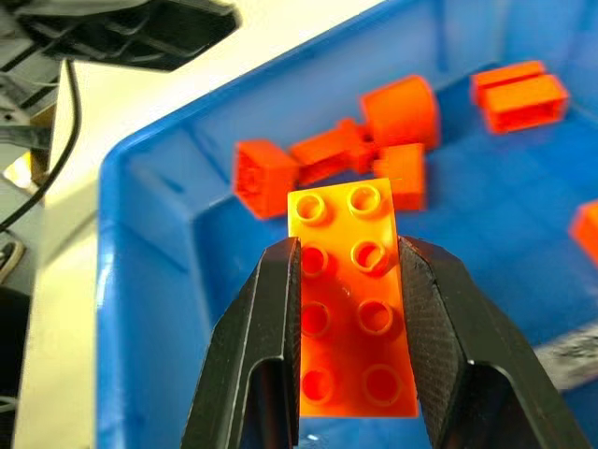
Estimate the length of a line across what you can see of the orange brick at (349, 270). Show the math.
True size ≈ 5.9 cm
Edge pixels: (344, 183), (359, 417)
Apparent size = √((359 - 344)² + (417 - 183)²) = 234 px
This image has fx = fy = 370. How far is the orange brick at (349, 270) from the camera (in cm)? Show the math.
Distance = focal length × true size / apparent size = 370 × 5.9 / 234 = 9.3 cm
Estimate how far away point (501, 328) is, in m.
0.06
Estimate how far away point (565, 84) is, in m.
0.18
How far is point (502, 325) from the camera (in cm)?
6.1
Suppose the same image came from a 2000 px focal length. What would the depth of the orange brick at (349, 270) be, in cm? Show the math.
Distance = focal length × true size / apparent size = 2000 × 5.9 / 234 = 50.4 cm
